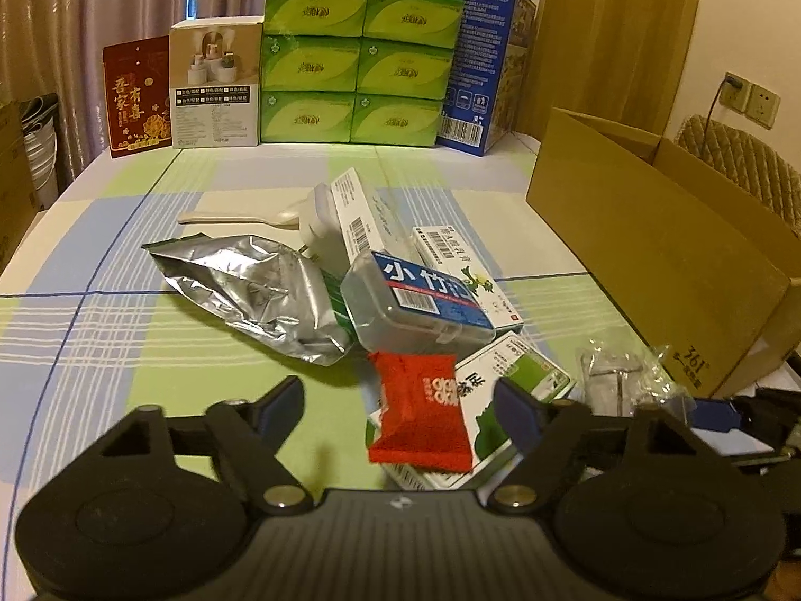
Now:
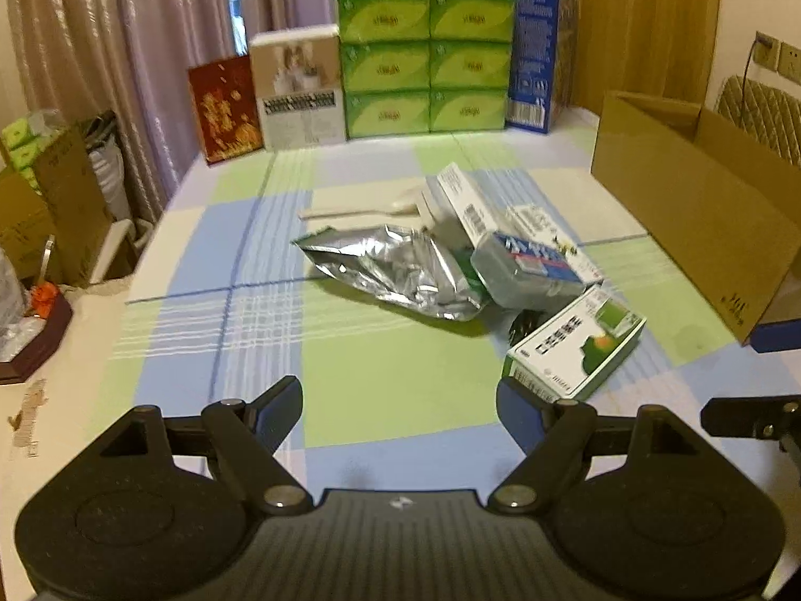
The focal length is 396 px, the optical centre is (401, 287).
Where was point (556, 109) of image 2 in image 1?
[497, 132]
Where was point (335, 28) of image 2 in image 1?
[262, 17]
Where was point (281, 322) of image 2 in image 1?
[122, 341]
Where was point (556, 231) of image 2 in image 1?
[470, 260]
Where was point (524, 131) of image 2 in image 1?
[456, 151]
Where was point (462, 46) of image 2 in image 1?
[397, 48]
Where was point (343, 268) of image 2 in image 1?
[196, 284]
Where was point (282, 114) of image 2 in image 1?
[193, 107]
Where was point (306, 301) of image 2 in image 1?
[154, 319]
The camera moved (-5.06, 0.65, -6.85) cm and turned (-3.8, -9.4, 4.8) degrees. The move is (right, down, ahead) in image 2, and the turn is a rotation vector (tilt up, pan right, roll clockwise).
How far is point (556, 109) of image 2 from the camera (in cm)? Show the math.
Same point in image 1: (497, 132)
Lens distortion: too large to triangulate
Depth by eye ≈ 65.1 cm
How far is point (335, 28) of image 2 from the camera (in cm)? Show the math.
Same point in image 1: (262, 17)
Lens distortion: too large to triangulate
Depth by eye ≈ 48.8 cm
